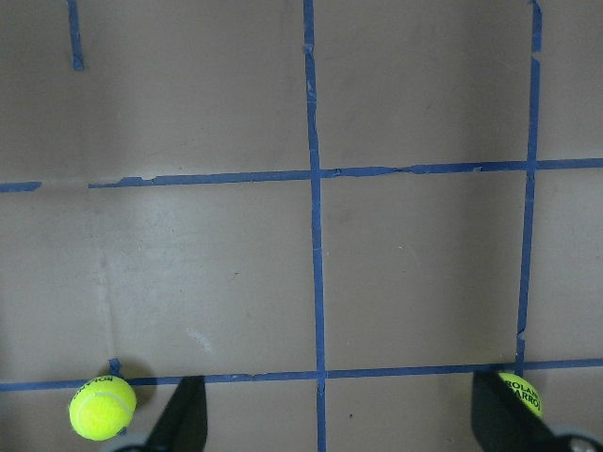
camera depth of the surface at (584,176) (centimeters)	48
the surface at (240,37) observed depth (centimeters)	45
the surface at (13,326) depth value (centimeters)	51
camera depth of the surface at (110,313) (centimeters)	51
estimated depth of the surface at (352,254) (centimeters)	50
dist the surface at (223,46) to the surface at (482,110) (centimeters)	28
